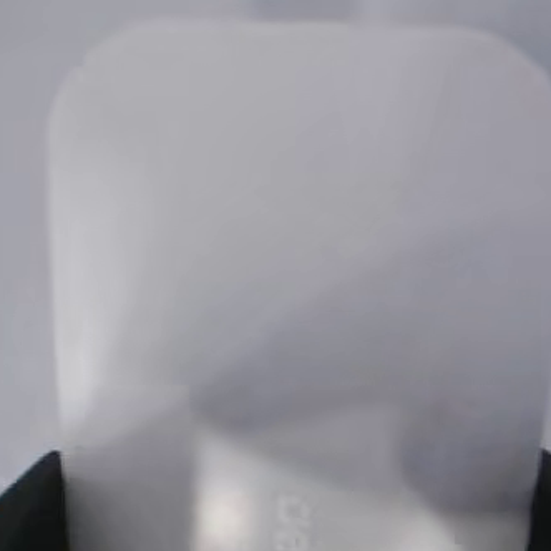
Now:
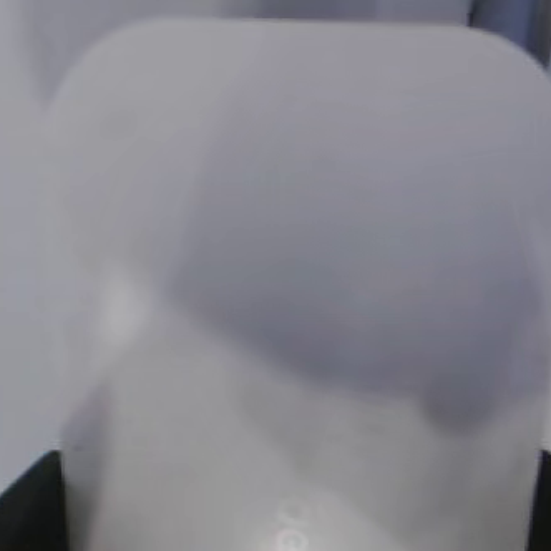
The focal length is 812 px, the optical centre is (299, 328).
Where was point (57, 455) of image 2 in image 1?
on the gripper
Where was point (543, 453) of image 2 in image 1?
on the gripper
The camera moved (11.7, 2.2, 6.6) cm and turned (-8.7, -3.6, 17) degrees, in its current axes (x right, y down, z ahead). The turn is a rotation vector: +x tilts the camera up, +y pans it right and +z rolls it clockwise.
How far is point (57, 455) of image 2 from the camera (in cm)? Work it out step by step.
In image 1: it moves with the camera, so can't triangulate
Estimated depth: about 11.1 cm
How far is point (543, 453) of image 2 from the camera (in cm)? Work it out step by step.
In image 1: it moves with the camera, so can't triangulate
Estimated depth: about 11.3 cm
